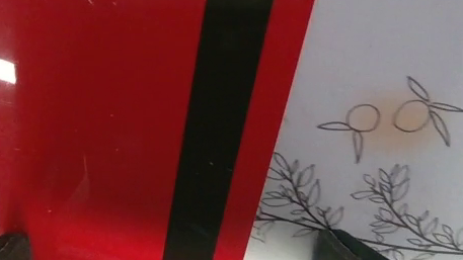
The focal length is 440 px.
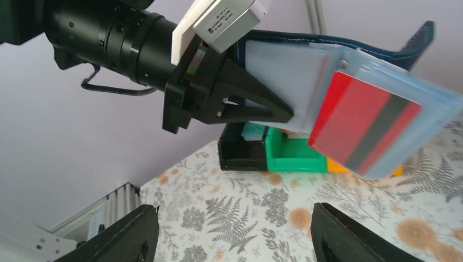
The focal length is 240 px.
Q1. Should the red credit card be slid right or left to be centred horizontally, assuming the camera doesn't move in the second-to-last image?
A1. Right

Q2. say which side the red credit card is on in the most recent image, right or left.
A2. Right

